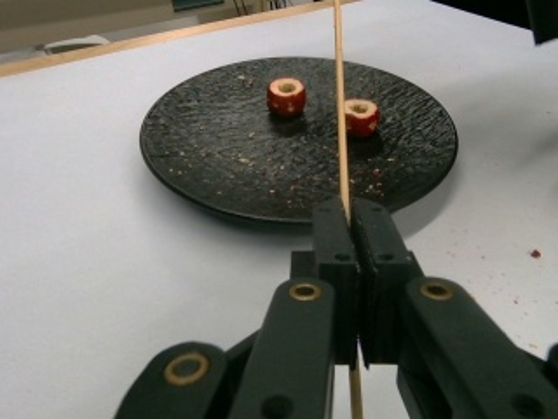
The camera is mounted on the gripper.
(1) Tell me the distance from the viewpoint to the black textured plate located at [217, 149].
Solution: 250 mm.
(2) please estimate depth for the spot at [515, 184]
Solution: 237 mm.
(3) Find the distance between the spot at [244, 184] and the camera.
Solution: 222 mm.
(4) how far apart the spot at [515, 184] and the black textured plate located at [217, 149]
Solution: 197 mm.
